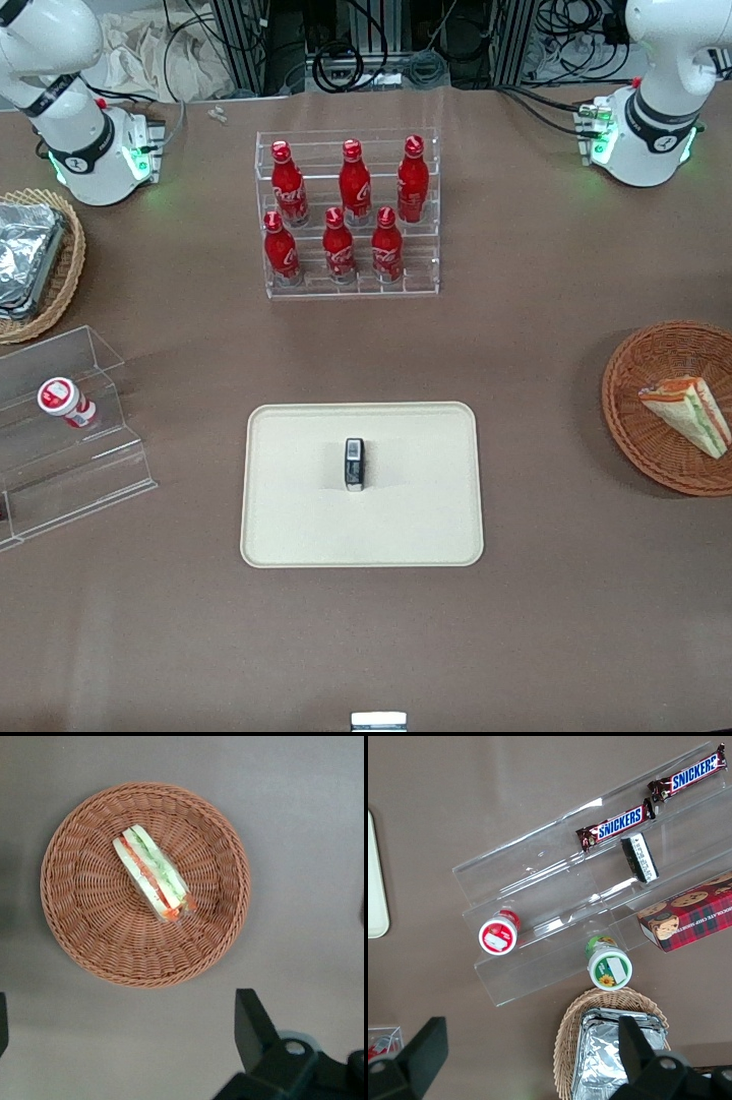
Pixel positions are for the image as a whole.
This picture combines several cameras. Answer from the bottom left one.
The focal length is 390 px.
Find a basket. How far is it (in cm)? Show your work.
Location: (77, 941)
Edges: (40, 884), (249, 884)
Span in the image = 249 - 40 = 209 px
True span ≈ 29.0 cm
Distance from the camera = focal length * true span / span in the image = 390 * 29.0 / 209 = 54.1 cm
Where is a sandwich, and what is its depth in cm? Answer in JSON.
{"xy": [151, 871], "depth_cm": 49.8}
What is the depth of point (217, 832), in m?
0.55
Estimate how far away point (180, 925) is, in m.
0.59
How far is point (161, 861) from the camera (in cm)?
50.5
